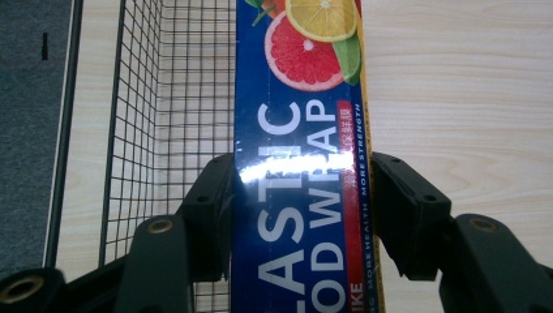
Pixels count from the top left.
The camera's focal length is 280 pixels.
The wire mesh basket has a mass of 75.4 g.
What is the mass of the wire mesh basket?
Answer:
The wire mesh basket has a mass of 75.4 g.
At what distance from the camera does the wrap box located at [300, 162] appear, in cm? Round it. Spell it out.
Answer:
Eight centimetres.
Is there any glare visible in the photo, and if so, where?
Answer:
Yes, there is a bright white glare across the front of the blue box.
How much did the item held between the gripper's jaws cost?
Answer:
Can't tell from the photo
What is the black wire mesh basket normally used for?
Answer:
Holding or storing items
